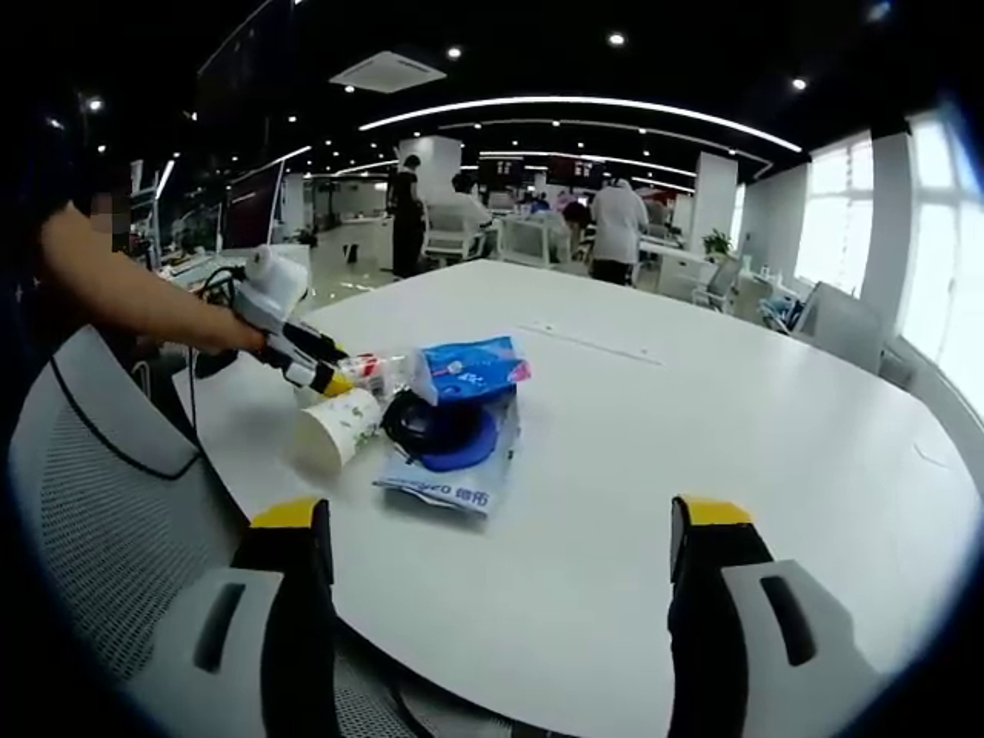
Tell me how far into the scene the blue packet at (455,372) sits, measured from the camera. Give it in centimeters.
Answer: About 35.3 centimeters from the camera.
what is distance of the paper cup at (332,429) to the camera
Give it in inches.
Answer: Its depth is about 10.4 inches.
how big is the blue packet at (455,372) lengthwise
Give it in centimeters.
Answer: I make the blue packet at (455,372) about 13.6 centimeters.
